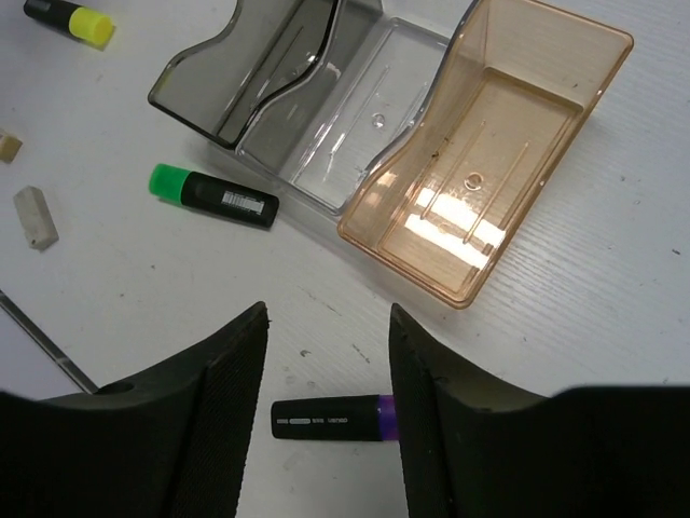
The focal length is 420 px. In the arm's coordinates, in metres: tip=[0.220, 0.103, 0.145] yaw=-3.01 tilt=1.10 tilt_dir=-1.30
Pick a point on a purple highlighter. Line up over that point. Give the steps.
Purple highlighter: at (358, 418)
Going straight down, the gripper lands at: (387, 328)
Offset right in the picture ≈ -0.015 m
Offset up in the picture ≈ -0.054 m
Picture right, in the arm's axes = (cos(yaw), sin(yaw)) = (cos(-3.01), sin(-3.01)) = (-0.991, -0.131)
Picture up, in the arm's axes = (-sin(yaw), cos(yaw)) = (0.131, -0.991)
Move = offset right × picture right + offset up × picture up = -0.015 × (-0.991, -0.131) + (-0.054) × (0.131, -0.991) = (0.008, 0.055) m
Goal = tip + move = (0.220, 0.103) + (0.008, 0.055) = (0.228, 0.158) m
Length of the move = √(0.008² + 0.055²) = 0.056 m
Lined up already (within 0.02 m)? 0.056 ≥ 0.02, so no
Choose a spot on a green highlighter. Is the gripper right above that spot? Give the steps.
Green highlighter: at (183, 188)
Going straight down, the gripper lands at: (387, 328)
Offset right in the picture ≈ -0.149 m
Offset up in the picture ≈ 0.103 m
Picture right, in the arm's axes = (cos(yaw), sin(yaw)) = (cos(-3.01), sin(-3.01)) = (-0.991, -0.131)
Picture up, in the arm's axes = (-sin(yaw), cos(yaw)) = (0.131, -0.991)
Move = offset right × picture right + offset up × picture up = -0.149 × (-0.991, -0.131) + 0.103 × (0.131, -0.991) = (0.161, -0.083) m
Goal = tip + move = (0.220, 0.103) + (0.161, -0.083) = (0.381, 0.020) m
Length of the move = √(0.161² + (-0.083)²) = 0.181 m
Lined up (within 0.02 m)? 0.181 ≥ 0.02, so no
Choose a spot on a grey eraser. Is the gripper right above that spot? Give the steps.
Grey eraser: at (29, 202)
Going straight down, the gripper lands at: (387, 328)
Offset right in the picture ≈ -0.307 m
Offset up in the picture ≈ 0.106 m
Picture right, in the arm's axes = (cos(yaw), sin(yaw)) = (cos(-3.01), sin(-3.01)) = (-0.991, -0.131)
Picture up, in the arm's axes = (-sin(yaw), cos(yaw)) = (0.131, -0.991)
Move = offset right × picture right + offset up × picture up = -0.307 × (-0.991, -0.131) + 0.106 × (0.131, -0.991) = (0.318, -0.065) m
Goal = tip + move = (0.220, 0.103) + (0.318, -0.065) = (0.538, 0.038) m
Length of the move = √(0.318² + (-0.065)²) = 0.325 m
Lined up (within 0.02 m)? 0.325 ≥ 0.02, so no
